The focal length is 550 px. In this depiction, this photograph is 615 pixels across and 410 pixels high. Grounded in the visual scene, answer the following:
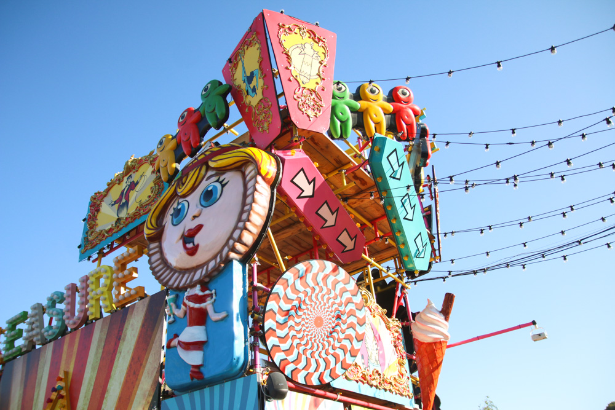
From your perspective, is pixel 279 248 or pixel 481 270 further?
pixel 279 248

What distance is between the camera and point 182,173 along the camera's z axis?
12391mm

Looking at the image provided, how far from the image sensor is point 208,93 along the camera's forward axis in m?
13.1

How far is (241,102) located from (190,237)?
3534mm

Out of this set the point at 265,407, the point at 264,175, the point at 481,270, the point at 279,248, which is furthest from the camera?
the point at 279,248

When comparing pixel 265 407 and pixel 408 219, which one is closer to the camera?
pixel 265 407

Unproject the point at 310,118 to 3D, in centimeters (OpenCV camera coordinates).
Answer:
(7, -184, 1177)

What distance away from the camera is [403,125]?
1397 cm

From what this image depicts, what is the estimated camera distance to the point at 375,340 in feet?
40.9

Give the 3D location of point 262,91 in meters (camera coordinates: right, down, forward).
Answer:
(-0.96, -2.44, 11.88)

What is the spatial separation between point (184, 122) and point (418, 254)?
6.74 meters

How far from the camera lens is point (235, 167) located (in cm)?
1098

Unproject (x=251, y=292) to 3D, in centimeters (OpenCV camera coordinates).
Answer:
(-116, 181, 1141)

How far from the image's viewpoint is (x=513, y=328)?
482 inches

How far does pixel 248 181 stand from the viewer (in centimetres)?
1038

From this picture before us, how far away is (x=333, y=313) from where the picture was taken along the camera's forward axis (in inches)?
418

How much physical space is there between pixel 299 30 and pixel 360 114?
2450mm

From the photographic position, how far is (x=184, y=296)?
10.3 meters

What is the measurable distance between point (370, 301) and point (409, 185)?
3.04m

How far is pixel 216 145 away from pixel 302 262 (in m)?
3.81

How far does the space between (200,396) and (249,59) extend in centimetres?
713

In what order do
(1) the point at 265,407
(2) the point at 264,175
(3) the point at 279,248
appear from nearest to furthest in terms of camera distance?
1. (1) the point at 265,407
2. (2) the point at 264,175
3. (3) the point at 279,248

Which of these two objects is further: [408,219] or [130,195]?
[130,195]
